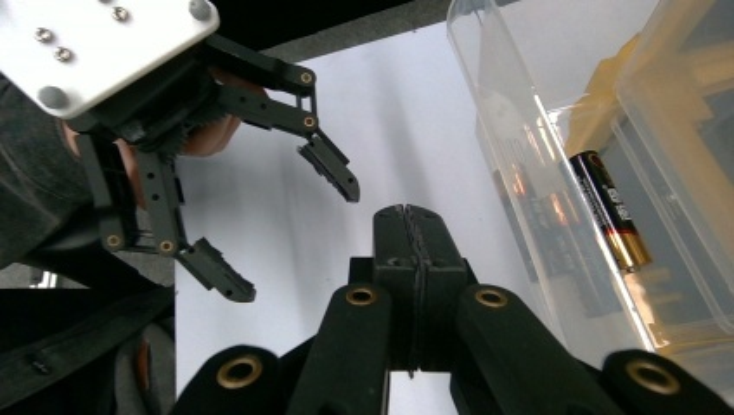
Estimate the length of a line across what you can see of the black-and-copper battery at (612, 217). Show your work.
Physical span ~ 4.9 cm
Edge pixels: (580, 153), (638, 269)
Span in pixels = sqrt((638 - 580)**2 + (269 - 153)**2) = 130 px
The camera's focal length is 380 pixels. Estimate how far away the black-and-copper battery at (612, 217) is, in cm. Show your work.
Depth = focal length * physical span / span in pixels = 380 * 4.9 / 130 = 14.3 cm
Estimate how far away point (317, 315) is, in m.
0.28
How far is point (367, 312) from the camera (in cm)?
7.0
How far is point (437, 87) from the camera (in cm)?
33.9
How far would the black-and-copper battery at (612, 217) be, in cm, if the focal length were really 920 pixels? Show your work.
Depth = focal length * physical span / span in pixels = 920 * 4.9 / 130 = 34.7 cm
